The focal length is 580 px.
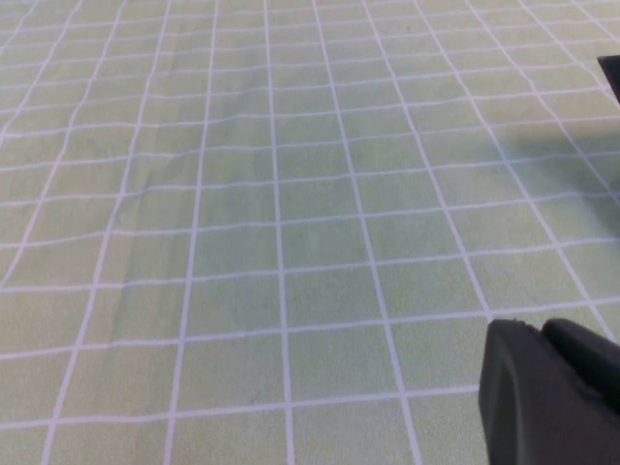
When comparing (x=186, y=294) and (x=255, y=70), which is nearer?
(x=186, y=294)

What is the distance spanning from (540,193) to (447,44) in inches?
7.94

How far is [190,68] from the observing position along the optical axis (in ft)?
1.563

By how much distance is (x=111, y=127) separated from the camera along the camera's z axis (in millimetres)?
415

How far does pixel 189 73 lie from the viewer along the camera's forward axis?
0.471m

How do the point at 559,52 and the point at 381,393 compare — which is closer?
the point at 381,393

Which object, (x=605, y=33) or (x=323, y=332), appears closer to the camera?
(x=323, y=332)

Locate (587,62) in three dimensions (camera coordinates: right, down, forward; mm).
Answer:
(213, -135, 446)

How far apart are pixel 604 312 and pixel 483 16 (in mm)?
341

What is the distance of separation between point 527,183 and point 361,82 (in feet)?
0.523

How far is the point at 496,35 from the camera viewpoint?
490 millimetres

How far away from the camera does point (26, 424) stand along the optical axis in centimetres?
24.7

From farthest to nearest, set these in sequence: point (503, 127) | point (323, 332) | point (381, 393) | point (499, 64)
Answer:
1. point (499, 64)
2. point (503, 127)
3. point (323, 332)
4. point (381, 393)

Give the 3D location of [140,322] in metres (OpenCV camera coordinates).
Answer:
(-0.080, 0.040, 0.284)

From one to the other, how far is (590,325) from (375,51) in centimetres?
29.8

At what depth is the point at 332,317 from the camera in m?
0.279

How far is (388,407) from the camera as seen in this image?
24.2cm

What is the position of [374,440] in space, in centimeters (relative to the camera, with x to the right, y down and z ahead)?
(2.7, 7.9, 23.2)

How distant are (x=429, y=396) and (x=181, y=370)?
0.109 meters

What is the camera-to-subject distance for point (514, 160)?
359 mm

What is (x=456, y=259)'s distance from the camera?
11.88 inches

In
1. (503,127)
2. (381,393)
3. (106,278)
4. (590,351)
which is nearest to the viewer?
(590,351)

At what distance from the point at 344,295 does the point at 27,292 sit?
0.533ft
